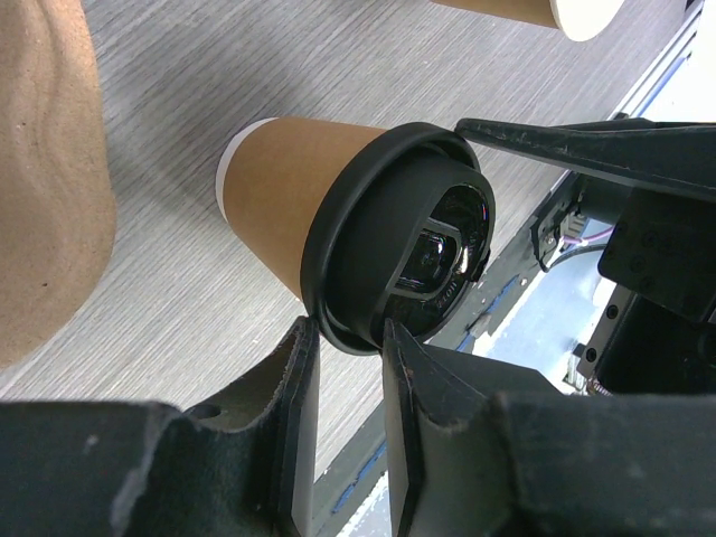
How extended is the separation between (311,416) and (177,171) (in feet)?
0.399

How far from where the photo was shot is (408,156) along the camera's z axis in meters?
0.139

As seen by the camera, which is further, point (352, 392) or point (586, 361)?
point (352, 392)

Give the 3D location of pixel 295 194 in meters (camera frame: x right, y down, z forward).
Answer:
(-0.020, -0.025, 0.142)

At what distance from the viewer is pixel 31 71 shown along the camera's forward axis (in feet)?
0.285

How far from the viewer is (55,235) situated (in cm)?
10.4

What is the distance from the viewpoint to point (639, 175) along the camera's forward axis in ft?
0.396

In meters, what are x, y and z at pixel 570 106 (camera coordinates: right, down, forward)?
(0.203, -0.158, 0.420)

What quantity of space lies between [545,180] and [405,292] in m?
0.363

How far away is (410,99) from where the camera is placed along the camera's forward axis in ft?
0.862

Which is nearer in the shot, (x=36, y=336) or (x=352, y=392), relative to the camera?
(x=36, y=336)

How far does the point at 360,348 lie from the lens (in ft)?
0.504

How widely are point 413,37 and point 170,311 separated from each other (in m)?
0.196

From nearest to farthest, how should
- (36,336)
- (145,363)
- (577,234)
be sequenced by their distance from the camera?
(36,336)
(145,363)
(577,234)

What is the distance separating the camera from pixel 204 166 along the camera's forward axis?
19.1 centimetres

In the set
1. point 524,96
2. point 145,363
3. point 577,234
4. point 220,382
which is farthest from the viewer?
point 577,234

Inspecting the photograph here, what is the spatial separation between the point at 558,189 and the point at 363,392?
12.09 inches

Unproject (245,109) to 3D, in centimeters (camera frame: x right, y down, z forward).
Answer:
(-5.0, -7.2, 19.4)

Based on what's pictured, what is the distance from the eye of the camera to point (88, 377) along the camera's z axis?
19.4cm

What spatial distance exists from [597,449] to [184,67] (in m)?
0.186

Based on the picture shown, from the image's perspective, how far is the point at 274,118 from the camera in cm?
20.5

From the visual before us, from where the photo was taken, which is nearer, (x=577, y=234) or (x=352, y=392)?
(x=352, y=392)

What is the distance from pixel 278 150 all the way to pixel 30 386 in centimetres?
14.0
